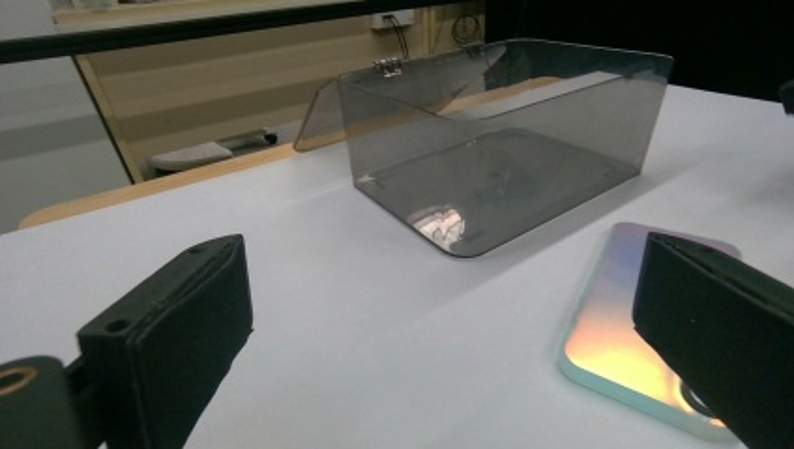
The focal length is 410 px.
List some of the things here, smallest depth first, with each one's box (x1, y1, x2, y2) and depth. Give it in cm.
iridescent smartphone: [558, 223, 740, 440], 19.7 cm
transparent gray plastic box: [337, 39, 672, 256], 23.0 cm
black cable: [451, 15, 481, 45], 173.5 cm

